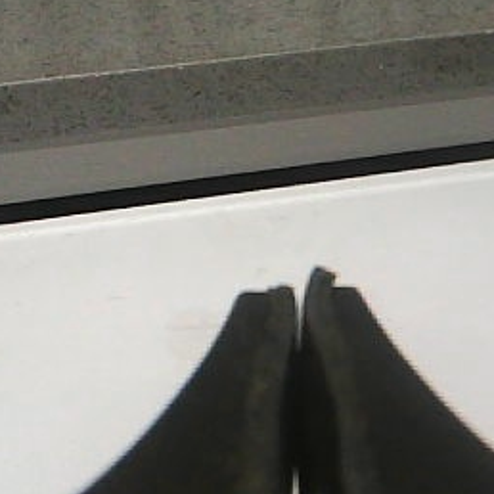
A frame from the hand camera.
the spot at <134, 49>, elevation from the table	4 inches
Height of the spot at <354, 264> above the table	0 inches
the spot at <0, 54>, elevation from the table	4 inches
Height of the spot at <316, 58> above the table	4 inches
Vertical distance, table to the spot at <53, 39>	4 inches
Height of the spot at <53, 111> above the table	3 inches
